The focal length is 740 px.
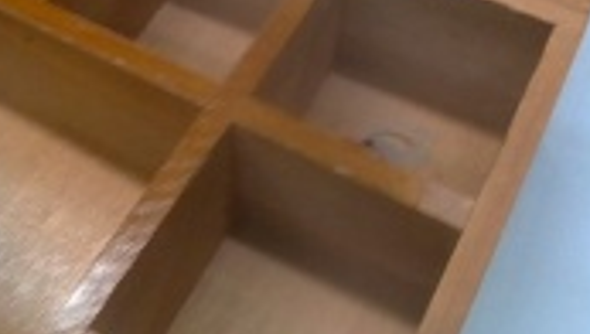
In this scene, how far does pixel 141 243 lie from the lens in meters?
0.157

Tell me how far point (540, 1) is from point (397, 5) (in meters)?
0.038

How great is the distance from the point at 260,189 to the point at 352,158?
0.110 ft

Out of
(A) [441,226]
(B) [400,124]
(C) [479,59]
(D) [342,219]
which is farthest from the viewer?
(B) [400,124]

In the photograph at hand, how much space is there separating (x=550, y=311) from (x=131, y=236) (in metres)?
0.113

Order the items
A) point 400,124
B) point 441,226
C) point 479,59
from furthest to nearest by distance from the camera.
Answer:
1. point 400,124
2. point 479,59
3. point 441,226

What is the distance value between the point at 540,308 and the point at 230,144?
3.67 inches

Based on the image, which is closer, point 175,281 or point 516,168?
point 516,168

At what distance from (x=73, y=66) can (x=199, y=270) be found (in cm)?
6.4

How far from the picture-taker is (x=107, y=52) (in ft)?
0.591

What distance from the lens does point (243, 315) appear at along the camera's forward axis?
19.9 cm

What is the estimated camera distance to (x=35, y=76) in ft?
0.685

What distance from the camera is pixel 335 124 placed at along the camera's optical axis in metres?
0.228

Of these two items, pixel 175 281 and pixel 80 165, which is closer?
pixel 175 281

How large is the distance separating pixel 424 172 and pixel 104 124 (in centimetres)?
9.4

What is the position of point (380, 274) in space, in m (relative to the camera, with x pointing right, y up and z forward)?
(0.021, -0.027, 0.196)

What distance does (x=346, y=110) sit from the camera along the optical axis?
0.758ft

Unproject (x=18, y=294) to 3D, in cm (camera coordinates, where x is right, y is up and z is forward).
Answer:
(-7.6, -3.5, 20.1)

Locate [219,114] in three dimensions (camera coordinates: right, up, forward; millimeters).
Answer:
(-18, 12, 172)

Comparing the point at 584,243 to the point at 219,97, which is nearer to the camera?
the point at 219,97

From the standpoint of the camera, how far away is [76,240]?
0.209 meters

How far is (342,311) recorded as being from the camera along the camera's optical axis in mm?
200

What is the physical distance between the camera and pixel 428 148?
0.736ft
